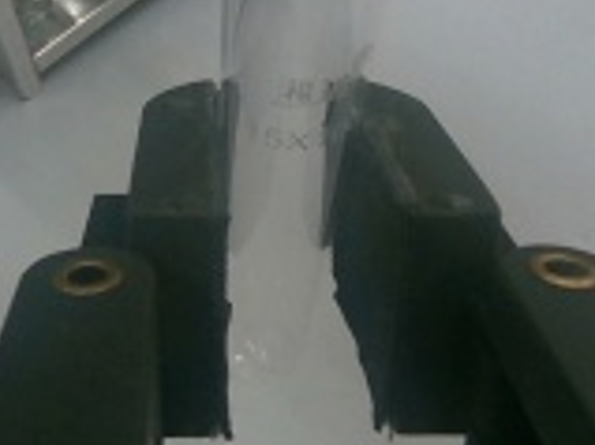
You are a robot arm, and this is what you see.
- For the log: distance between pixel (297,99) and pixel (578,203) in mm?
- 150 millimeters
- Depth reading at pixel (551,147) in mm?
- 223 millimeters
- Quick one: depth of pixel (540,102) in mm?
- 232 millimeters
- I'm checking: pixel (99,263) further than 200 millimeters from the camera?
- Nope
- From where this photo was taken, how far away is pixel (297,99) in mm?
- 80 millimeters
